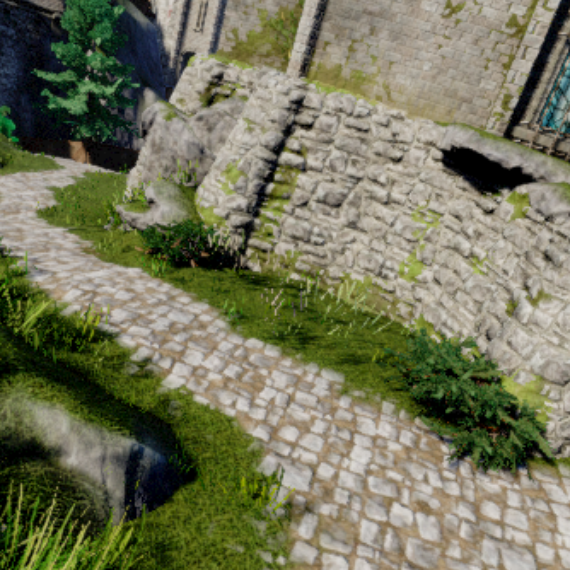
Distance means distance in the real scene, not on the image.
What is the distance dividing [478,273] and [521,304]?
214cm

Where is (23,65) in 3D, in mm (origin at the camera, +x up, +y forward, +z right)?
(12068, 32238, -14728)

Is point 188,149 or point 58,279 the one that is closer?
point 58,279

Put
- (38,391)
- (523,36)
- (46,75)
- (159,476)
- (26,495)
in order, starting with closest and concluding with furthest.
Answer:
1. (26,495)
2. (38,391)
3. (159,476)
4. (523,36)
5. (46,75)

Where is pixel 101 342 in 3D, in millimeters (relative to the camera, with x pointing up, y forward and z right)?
(-863, 7853, -2664)

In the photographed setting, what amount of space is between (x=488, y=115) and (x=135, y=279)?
8.78 metres

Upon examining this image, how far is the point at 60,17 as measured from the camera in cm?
3176

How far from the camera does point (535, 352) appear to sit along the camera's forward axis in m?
8.43

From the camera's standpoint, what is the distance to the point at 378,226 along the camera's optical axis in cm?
1317

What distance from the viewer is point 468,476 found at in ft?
24.0

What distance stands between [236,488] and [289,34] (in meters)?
14.2

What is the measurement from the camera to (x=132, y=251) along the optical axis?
12857mm

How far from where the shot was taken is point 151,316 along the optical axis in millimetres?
8998

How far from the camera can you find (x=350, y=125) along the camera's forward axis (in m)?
13.3

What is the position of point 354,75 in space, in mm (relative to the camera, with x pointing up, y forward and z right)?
(4820, 13547, 1618)

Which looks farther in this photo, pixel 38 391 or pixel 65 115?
pixel 65 115

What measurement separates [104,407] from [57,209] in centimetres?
1205

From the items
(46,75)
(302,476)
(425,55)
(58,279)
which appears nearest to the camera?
(302,476)

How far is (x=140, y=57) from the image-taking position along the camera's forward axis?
36659 millimetres

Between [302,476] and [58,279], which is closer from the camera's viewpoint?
[302,476]

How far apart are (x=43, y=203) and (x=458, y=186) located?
1144cm

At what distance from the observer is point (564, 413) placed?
8184 millimetres

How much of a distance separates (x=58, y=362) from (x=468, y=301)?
7979 mm
